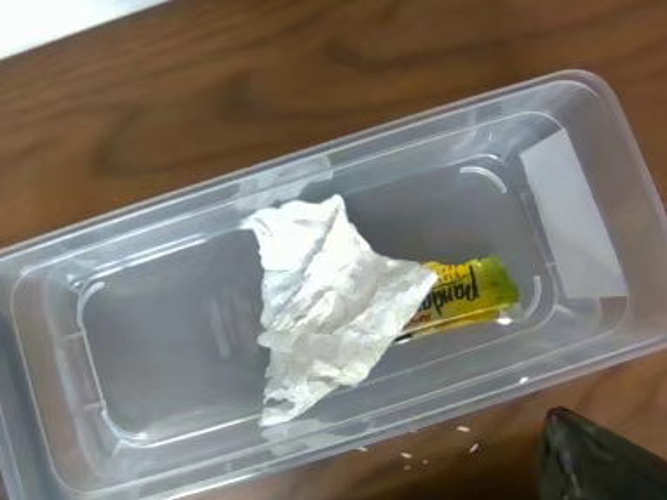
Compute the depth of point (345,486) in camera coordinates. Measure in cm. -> 35.0cm
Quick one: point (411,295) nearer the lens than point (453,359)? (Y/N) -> Y
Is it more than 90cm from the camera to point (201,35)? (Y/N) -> N
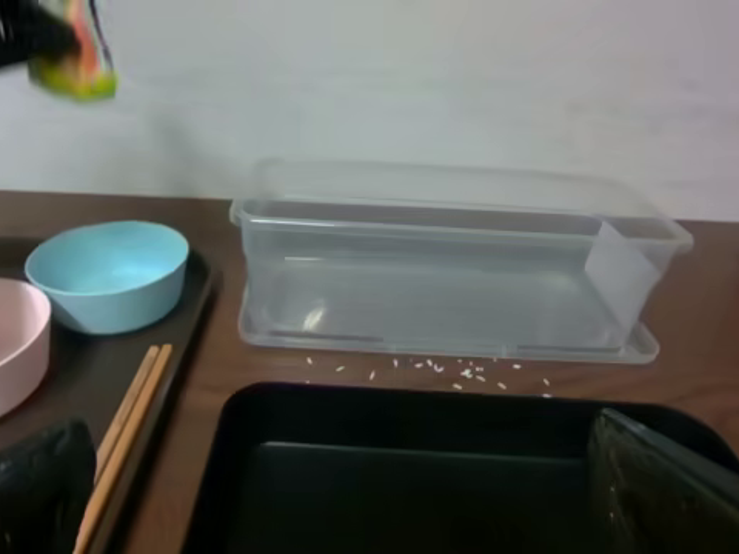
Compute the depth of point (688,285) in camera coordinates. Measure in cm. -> 51.3cm
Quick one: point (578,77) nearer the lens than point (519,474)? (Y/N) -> N
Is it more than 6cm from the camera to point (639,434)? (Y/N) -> Y
